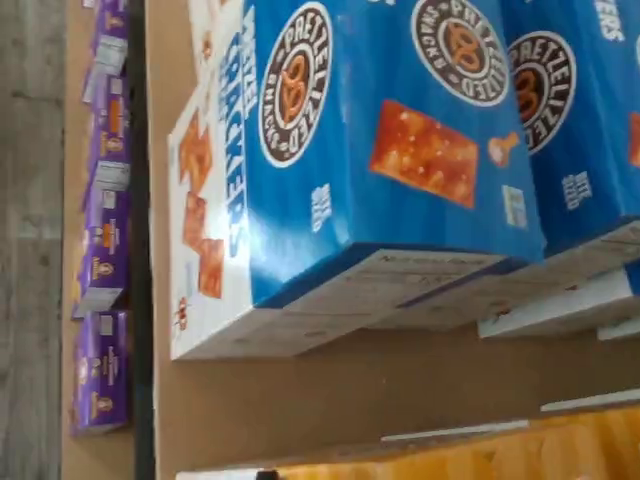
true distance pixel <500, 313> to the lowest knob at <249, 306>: Not in view
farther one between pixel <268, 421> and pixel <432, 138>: Pixel <268, 421>
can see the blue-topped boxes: True
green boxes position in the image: Not in frame
